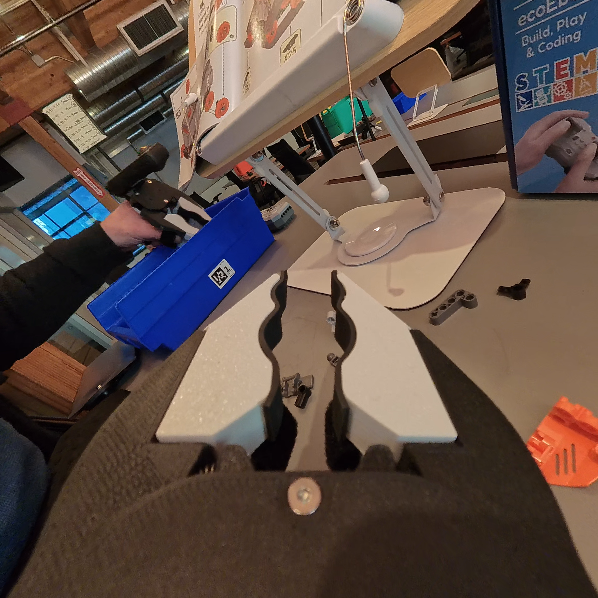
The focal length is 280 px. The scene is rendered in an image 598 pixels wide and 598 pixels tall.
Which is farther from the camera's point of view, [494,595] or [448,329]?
[448,329]

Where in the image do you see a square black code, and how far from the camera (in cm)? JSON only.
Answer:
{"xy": [222, 274], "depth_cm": 45.5}

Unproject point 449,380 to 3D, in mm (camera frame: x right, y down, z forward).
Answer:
(41, 22, 75)

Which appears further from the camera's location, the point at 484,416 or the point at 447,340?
the point at 447,340

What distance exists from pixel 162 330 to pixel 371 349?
37.0cm

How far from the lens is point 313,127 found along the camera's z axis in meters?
1.02

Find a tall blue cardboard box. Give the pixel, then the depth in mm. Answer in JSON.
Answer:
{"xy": [569, 81], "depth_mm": 170}

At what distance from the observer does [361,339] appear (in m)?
0.09

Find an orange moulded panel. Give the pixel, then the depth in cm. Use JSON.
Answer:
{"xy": [579, 445], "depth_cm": 11.1}

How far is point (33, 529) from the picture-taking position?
0.26 metres

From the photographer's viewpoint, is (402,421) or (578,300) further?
(578,300)

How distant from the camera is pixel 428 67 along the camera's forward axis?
5.416 ft

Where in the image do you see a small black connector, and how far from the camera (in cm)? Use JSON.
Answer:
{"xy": [515, 288], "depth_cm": 17.6}

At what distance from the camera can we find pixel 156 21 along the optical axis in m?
3.29

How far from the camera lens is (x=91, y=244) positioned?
48.5cm

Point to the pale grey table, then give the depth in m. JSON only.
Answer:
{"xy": [554, 346], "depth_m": 0.145}

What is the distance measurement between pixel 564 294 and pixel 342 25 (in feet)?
0.64

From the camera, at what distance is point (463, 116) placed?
0.46m

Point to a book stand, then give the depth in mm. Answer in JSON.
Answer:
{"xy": [445, 227], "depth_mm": 268}

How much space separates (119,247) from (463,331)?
21.31 inches

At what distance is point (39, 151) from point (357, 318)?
629.0 centimetres

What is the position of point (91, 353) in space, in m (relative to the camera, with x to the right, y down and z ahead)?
(-2.600, 0.692, 3.668)

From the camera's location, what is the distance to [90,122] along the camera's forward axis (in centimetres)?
207.0
